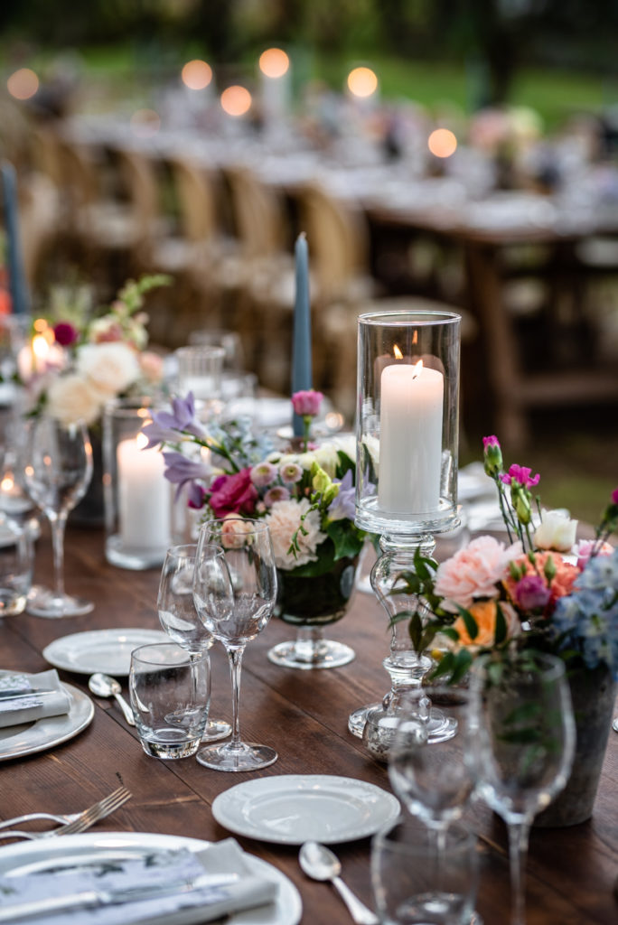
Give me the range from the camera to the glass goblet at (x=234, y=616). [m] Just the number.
1.784
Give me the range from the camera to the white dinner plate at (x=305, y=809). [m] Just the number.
1.725
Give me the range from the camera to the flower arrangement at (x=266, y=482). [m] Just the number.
1.990
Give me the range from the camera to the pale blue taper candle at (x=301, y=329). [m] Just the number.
2.099
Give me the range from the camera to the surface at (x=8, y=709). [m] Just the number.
1.884
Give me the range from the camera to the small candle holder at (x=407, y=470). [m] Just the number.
1.821
